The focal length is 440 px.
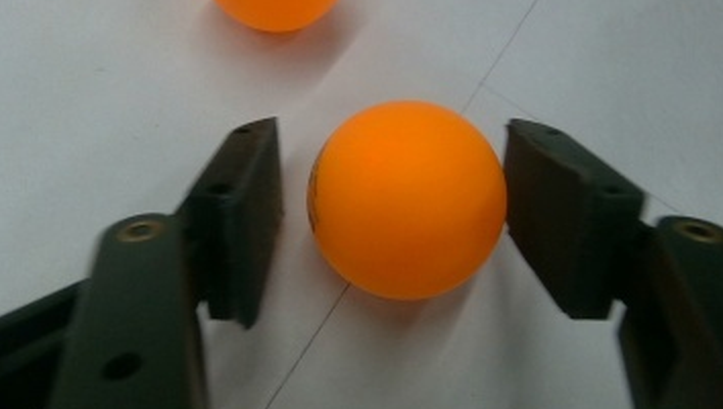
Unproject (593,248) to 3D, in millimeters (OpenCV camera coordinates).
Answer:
(38, 7, 72)

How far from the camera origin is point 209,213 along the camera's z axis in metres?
0.069

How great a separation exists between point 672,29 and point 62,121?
196 millimetres

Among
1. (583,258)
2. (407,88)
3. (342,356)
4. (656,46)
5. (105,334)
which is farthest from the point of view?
(656,46)

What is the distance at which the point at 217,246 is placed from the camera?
0.071 m

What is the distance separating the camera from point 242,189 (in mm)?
71

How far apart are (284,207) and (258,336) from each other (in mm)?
30

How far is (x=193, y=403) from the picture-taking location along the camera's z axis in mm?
45

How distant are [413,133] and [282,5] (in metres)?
0.054

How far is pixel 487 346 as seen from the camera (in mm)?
105

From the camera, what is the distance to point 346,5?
135mm

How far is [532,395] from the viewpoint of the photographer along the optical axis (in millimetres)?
103

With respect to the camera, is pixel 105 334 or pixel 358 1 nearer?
pixel 105 334

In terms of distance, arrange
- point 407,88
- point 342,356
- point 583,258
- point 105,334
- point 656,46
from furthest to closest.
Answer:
point 656,46
point 407,88
point 342,356
point 583,258
point 105,334

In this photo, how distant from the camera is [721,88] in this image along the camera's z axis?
149 mm

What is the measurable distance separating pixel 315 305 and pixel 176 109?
6.1 centimetres

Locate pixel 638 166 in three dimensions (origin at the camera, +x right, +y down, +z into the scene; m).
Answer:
(0.083, -0.011, 0.131)

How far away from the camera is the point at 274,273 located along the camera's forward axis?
0.103 metres

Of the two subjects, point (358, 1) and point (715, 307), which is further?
point (358, 1)

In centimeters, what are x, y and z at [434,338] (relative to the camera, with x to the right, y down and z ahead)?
(1.7, 3.1, 10.3)

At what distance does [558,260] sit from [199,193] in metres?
0.062

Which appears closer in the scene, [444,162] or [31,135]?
[444,162]

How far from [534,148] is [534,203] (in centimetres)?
1.1
